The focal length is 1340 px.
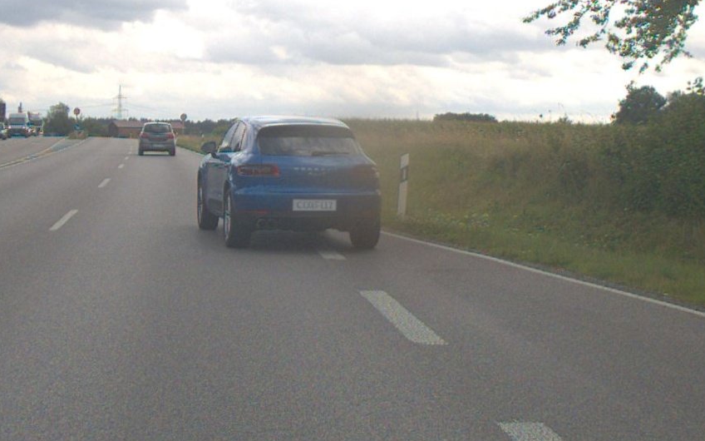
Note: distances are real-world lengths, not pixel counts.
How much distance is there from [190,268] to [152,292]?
82.3 inches

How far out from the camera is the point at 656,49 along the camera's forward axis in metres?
25.3

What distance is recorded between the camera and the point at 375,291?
40.9 ft

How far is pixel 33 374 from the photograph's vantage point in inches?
316

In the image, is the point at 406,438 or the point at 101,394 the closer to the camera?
the point at 406,438

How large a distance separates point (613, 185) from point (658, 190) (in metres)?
1.31

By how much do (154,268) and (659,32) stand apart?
11010 mm

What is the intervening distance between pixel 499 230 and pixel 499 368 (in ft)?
37.7

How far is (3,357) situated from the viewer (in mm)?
8593

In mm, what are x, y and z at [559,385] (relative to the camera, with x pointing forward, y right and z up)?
(8176, 1211, -920)

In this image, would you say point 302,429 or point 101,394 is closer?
point 302,429

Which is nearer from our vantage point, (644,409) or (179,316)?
(644,409)

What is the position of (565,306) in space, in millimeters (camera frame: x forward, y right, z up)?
(11771, 1803, -687)

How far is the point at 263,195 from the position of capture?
15562 millimetres

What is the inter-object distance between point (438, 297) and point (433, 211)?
12.8 meters

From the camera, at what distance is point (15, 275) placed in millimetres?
13144

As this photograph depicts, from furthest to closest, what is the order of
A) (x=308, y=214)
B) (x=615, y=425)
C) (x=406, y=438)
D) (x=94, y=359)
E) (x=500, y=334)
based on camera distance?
(x=308, y=214)
(x=500, y=334)
(x=94, y=359)
(x=615, y=425)
(x=406, y=438)

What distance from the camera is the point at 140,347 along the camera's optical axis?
9122mm

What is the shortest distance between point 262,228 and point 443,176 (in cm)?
1402

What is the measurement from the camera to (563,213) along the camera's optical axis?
73.2ft

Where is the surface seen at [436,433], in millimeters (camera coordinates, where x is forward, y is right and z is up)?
(6801, 407, -1000)

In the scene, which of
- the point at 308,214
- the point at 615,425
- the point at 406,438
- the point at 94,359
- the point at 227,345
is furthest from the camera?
the point at 308,214

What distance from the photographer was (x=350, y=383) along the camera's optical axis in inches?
317
